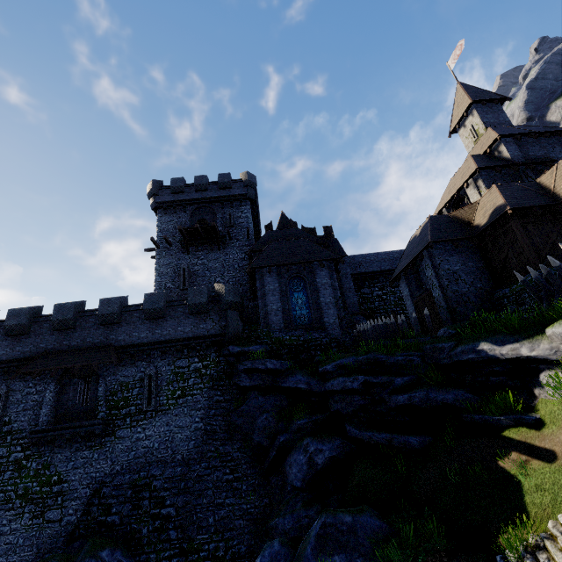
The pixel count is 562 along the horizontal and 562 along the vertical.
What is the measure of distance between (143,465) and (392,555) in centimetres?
1409

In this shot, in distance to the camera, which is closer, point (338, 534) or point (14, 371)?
point (338, 534)

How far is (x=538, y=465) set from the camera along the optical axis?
848 cm

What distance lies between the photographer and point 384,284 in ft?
113

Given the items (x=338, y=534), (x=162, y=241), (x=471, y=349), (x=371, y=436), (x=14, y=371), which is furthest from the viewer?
(x=162, y=241)

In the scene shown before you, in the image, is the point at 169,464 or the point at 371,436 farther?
the point at 169,464

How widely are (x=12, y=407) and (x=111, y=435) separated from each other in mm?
6690

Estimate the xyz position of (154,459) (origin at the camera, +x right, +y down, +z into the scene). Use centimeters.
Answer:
(-745, 1056, 1661)

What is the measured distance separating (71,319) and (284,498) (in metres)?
17.1

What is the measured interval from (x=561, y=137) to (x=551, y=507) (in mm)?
28708

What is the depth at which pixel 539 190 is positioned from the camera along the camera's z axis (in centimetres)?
1759

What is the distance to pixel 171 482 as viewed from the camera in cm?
1584

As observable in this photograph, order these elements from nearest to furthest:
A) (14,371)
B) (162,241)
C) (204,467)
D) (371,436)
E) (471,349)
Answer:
(471,349), (371,436), (204,467), (14,371), (162,241)

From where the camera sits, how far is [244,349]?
1759 centimetres

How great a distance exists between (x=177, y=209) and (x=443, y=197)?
1052 inches

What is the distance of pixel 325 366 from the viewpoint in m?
15.5

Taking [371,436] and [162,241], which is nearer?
[371,436]

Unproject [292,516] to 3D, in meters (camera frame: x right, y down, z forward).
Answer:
(0.53, 10.63, 12.67)

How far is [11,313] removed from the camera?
18.9 m

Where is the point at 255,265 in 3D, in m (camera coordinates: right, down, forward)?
(-1.93, -1.14, 20.89)

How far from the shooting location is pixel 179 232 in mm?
28891

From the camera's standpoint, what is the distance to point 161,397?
1788cm

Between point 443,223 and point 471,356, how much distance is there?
40.9ft
